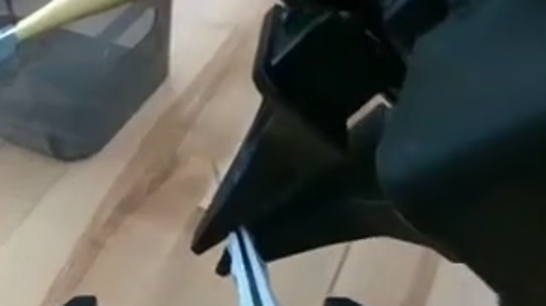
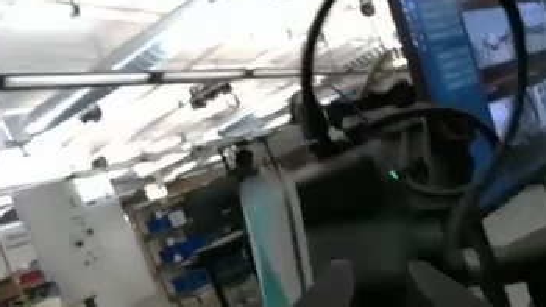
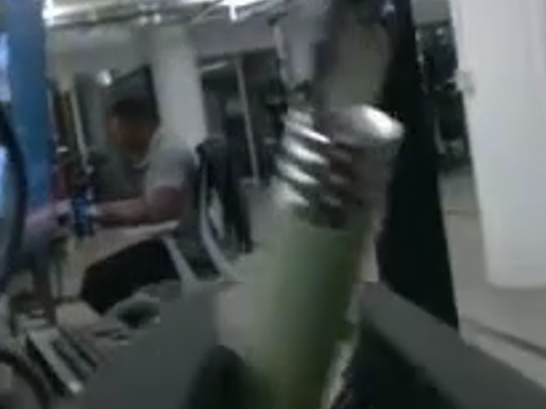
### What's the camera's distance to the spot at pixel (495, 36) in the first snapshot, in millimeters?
111

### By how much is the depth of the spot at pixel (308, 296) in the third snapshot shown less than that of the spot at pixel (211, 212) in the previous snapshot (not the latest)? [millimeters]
4638

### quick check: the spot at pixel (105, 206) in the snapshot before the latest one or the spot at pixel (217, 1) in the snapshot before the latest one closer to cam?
spot at pixel (217, 1) in the snapshot before the latest one

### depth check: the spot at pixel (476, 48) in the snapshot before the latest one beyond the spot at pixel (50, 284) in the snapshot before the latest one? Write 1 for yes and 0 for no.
0

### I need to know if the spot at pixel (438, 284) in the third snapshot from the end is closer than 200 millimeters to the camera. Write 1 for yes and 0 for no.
0

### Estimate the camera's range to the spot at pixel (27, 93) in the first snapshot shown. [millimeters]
336

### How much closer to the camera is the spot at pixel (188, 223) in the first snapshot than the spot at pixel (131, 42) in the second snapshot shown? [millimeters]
3920

